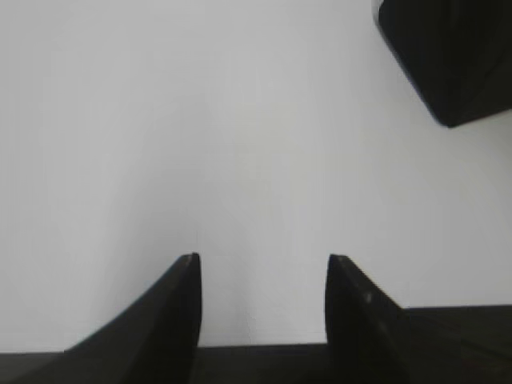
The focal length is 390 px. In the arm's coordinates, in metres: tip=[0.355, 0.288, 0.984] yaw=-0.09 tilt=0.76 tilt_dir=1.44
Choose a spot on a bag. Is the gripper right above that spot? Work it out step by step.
Bag: pixel (448, 55)
Going straight down, the gripper lands at: (251, 325)
Gap right in the picture ≈ 0.169 m
Gap up in the picture ≈ 0.220 m
Picture right, in the arm's axes = (cos(yaw), sin(yaw)) = (cos(-0.09), sin(-0.09)) = (0.996, -0.090)
Picture up, in the arm's axes = (-sin(yaw), cos(yaw)) = (0.090, 0.996)
Move = gap right · picture right + gap up · picture up = 0.169 · (0.996, -0.090) + 0.220 · (0.090, 0.996) = (0.188, 0.204) m
New position = tip + move = (0.355, 0.288) + (0.188, 0.204) = (0.543, 0.492) m
Distance to move = √(0.188² + 0.204²) = 0.277 m
Lined up (within 0.02 m)? 0.277 ≥ 0.02, so no
